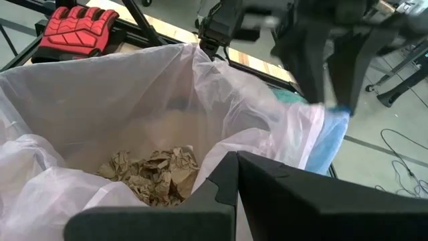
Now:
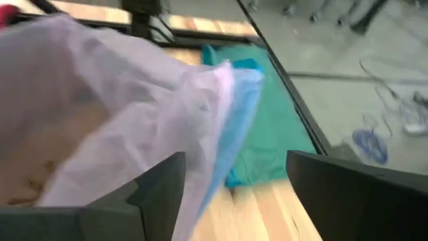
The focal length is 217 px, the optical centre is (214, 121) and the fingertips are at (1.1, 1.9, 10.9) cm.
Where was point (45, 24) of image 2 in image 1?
[182, 47]
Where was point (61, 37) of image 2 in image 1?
[189, 59]
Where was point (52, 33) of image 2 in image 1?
[183, 54]
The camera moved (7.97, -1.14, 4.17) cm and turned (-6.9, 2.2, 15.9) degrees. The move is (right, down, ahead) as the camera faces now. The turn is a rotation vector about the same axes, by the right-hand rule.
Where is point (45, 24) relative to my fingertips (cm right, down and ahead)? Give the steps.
In image 1: (182, 47)
Lens distortion: small
Without the rotation = (182, 47) rotated by (6.9, -2.2, -15.9) degrees = (148, 30)
Parallax in x = 148 - 45 = 103 px
Pixels from centre = 148 - 214 = -66 px
Depth = (focal length * move right - pixels from centre * move ahead) / parallax = (217 * 7.97 - (-66) * 4.17) / 103 = (1729.49 - (-275.22)) / 103 = 2004.71 / 103 = 19.5 cm
Right of the camera ~ -15.4 cm
Down from the camera ~ -8.8 cm
From the fingertips = (right, down, depth) - fingertips = (-15.4, -8.8, 19.5) - (1.1, 1.9, 10.9) = (-16.5, -10.7, 8.6) cm
Between the fingers? no
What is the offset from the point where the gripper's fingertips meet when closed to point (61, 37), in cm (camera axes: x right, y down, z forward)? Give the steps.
In image 1: (189, 59)
Lens distortion: small
Without the rotation = (189, 59) rotated by (6.9, -2.2, -15.9) degrees = (159, 40)
Parallax in x = 159 - 61 = 98 px
Pixels from centre = 159 - 214 = -55 px
Depth = (focal length * move right - pixels from centre * move ahead) / parallax = (217 * 7.97 - (-55) * 4.17) / 98 = (1729.49 - (-229.35)) / 98 = 1958.84 / 98 = 20.0 cm
Right of the camera ~ -14.3 cm
Down from the camera ~ -7.8 cm
From the fingertips = (right, down, depth) - fingertips = (-14.3, -7.8, 20.0) - (1.1, 1.9, 10.9) = (-15.4, -9.7, 9.1) cm
Between the fingers? no
